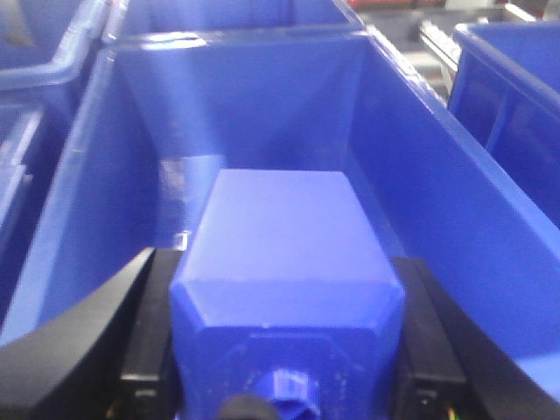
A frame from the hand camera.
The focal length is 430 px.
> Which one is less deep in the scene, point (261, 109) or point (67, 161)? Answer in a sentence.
Out of point (261, 109) and point (67, 161), closest to the camera is point (67, 161).
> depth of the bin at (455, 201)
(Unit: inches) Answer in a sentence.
The camera sees the bin at (455, 201) at a depth of 15.5 in.
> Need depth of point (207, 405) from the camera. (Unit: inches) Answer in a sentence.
From where the picture was taken, point (207, 405) is about 3.1 in away.
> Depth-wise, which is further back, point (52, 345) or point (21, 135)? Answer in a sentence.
When point (52, 345) and point (21, 135) are compared by camera distance, the farther is point (21, 135).
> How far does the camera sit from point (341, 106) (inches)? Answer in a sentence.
The camera is separated from point (341, 106) by 24.6 in.
